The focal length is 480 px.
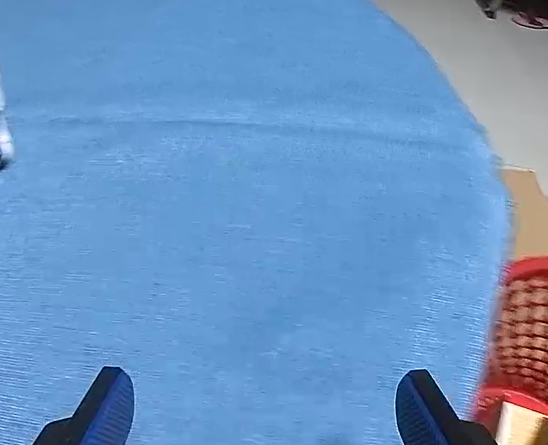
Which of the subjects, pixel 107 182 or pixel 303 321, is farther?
pixel 107 182

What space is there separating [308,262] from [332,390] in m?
0.059

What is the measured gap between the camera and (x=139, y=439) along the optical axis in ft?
0.498

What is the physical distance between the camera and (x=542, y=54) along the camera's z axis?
1630mm

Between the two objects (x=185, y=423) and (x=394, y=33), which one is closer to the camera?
(x=185, y=423)

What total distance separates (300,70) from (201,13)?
0.122 meters

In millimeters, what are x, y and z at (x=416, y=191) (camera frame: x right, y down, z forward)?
(72, -16, 236)

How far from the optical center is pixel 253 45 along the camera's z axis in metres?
0.331

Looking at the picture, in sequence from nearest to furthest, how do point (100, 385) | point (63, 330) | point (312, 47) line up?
point (100, 385) → point (63, 330) → point (312, 47)

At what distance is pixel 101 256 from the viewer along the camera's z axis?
0.205m

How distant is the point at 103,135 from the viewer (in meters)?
0.262

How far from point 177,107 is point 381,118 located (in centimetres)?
12.2

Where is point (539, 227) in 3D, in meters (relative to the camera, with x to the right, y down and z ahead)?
(0.277, 0.003, 0.447)

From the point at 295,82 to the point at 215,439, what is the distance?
22.1cm

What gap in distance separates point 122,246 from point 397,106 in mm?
183

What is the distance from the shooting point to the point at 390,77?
0.307 m

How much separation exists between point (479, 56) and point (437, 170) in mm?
1574

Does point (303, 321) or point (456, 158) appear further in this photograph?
point (456, 158)

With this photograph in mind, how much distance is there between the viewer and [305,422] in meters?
0.158

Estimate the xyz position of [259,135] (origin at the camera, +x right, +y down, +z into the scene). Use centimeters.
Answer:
(-0.8, -4.8, 26.1)

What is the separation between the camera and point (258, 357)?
0.574ft

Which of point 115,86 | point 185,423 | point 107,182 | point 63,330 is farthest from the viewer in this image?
point 115,86

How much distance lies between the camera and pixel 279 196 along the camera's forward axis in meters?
0.231
